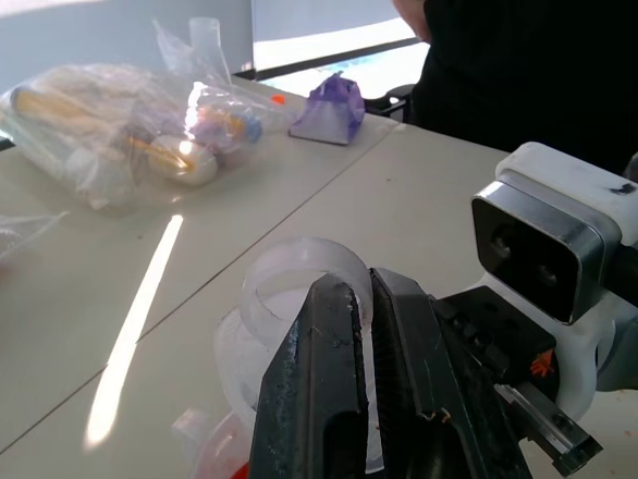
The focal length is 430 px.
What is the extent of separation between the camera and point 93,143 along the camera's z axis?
1.503 feet

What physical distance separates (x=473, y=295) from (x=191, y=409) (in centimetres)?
21.4

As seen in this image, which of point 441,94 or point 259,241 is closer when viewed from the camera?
point 259,241

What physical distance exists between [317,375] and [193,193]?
0.472 m

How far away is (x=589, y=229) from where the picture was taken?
12.1 cm

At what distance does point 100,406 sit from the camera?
287 mm

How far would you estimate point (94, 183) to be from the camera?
425 millimetres

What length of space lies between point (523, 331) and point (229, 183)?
437mm

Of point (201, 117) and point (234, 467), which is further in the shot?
point (201, 117)

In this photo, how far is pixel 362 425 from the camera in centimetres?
6.1

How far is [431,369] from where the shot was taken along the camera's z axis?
0.215 ft

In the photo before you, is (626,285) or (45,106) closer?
(626,285)

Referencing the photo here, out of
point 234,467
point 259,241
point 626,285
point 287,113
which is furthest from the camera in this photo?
point 287,113

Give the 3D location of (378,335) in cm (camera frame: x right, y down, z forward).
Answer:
(1.1, 1.8, 8.1)

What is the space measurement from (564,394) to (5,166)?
0.608m

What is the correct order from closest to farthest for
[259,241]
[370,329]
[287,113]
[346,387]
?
[346,387]
[370,329]
[259,241]
[287,113]

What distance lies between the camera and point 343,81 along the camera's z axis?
0.681 meters

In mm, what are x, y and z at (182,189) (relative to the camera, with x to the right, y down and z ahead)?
(-159, -58, 500)

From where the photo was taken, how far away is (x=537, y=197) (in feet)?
0.431

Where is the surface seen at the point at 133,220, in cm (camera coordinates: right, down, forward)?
(-19.7, -2.0, 45.3)

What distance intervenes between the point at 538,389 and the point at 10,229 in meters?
0.411

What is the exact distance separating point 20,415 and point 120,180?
24.7cm

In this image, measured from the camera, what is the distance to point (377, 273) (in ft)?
0.314
